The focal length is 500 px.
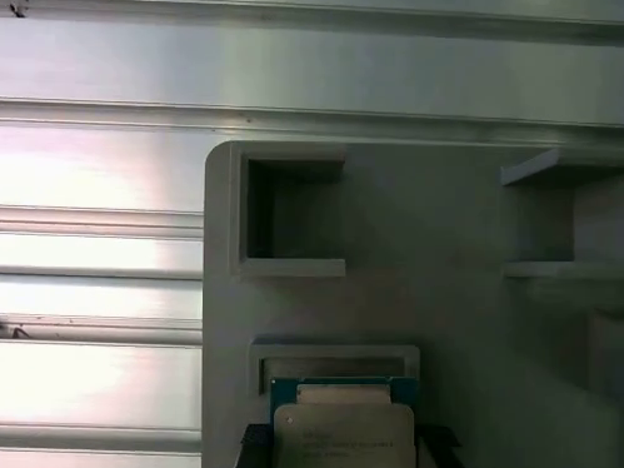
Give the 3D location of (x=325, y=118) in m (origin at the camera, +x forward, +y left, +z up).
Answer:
(0.188, -0.005, 0.043)

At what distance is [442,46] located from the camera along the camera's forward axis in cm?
19.0

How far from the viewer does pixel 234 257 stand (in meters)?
0.139

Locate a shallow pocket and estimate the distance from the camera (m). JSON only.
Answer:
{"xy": [334, 362], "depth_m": 0.165}

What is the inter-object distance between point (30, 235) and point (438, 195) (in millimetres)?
151

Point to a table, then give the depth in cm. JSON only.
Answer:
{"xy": [66, 73], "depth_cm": 18.6}

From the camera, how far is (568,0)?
0.630 ft

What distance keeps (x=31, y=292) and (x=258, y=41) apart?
0.126 m

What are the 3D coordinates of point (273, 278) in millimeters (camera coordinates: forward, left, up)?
(177, 14, -16)

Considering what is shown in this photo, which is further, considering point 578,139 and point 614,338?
point 578,139

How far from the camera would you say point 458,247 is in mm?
179

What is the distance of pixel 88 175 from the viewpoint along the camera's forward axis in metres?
0.184

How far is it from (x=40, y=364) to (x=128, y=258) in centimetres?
5.1

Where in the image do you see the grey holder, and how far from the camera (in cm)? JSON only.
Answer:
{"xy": [478, 320], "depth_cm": 17.8}

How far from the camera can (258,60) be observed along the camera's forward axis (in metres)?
0.188

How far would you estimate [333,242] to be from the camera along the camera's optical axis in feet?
0.585

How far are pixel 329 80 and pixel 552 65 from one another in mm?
86

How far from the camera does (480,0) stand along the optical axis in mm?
191
